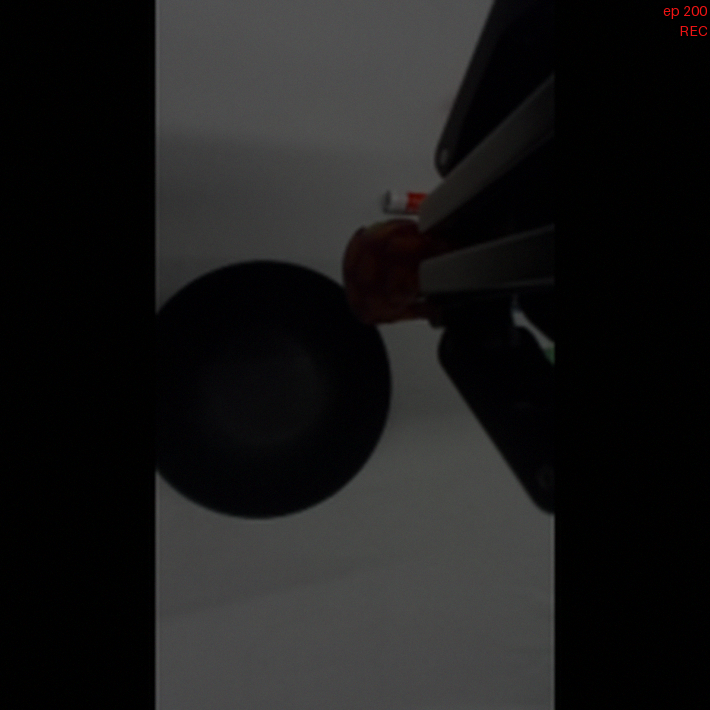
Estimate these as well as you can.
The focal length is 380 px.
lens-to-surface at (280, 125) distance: 13.1 in.
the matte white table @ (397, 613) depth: 13.6 in.
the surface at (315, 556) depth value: 12.8 in.
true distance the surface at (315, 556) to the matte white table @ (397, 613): 3.8 in.
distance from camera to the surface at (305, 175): 13.2 in.
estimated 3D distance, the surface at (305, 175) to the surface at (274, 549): 12.6 in.
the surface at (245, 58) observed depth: 12.8 in.
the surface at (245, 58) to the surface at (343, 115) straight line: 3.6 in.
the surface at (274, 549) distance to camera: 12.4 in.
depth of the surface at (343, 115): 13.7 in.
